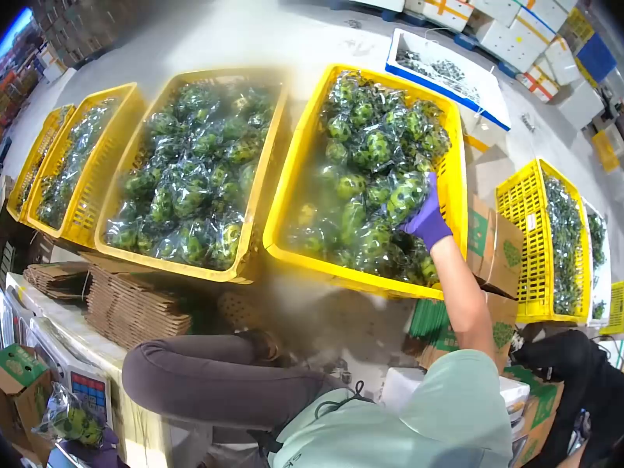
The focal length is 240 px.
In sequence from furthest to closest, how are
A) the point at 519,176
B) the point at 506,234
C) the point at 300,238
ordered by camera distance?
the point at 519,176, the point at 506,234, the point at 300,238

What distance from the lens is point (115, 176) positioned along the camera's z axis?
1.412ft

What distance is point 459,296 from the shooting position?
314mm

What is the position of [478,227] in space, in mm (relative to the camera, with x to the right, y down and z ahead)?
(497, -24, 593)

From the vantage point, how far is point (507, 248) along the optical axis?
581mm

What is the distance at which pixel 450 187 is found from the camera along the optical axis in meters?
0.525

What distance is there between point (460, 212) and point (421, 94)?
0.386 meters

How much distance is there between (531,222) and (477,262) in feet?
1.110

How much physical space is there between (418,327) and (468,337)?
396mm

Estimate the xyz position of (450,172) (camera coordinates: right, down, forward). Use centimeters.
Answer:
(36.2, -16.3, 54.0)

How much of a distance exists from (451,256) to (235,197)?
450 millimetres

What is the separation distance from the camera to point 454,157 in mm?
531

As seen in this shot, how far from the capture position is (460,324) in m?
0.302

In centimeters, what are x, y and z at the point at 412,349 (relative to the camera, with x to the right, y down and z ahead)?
(30.0, 34.4, 61.5)

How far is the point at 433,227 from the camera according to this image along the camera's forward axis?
0.391m

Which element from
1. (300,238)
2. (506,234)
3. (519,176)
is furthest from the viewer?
(519,176)

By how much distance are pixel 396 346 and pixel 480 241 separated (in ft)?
1.359

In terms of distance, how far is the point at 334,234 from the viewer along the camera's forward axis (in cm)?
51.4

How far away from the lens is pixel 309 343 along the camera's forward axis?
66.4cm

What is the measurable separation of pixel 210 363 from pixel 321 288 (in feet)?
1.393

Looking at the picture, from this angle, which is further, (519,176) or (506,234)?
(519,176)
